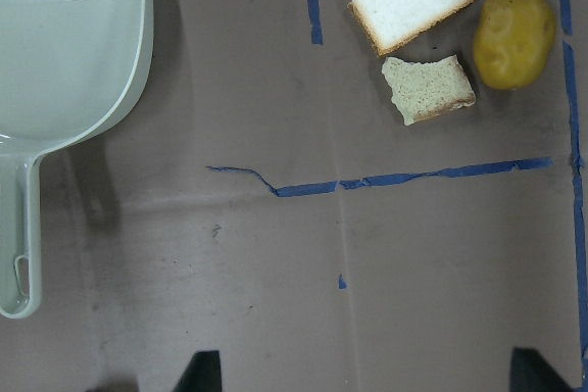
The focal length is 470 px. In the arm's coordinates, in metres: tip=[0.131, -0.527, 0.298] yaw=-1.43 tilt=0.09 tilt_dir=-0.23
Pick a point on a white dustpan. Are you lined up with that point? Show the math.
White dustpan: at (76, 29)
Going straight down, the gripper lands at: (332, 240)
Gap right in the picture ≈ -0.233 m
Gap up in the picture ≈ 0.205 m
Picture right, in the arm's axes = (cos(yaw), sin(yaw)) = (cos(-1.43), sin(-1.43)) = (0.140, -0.990)
Picture up, in the arm's axes = (-sin(yaw), cos(yaw)) = (0.990, 0.140)
Move = gap right × picture right + gap up × picture up = -0.233 × (0.140, -0.990) + 0.205 × (0.990, 0.140) = (0.170, 0.259) m
Target = tip + move = (0.131, -0.527) + (0.170, 0.259) = (0.301, -0.268) m
Length of the move = √(0.170² + 0.259²) = 0.310 m
Lined up (within 0.02 m)? 0.310 ≥ 0.02, so no
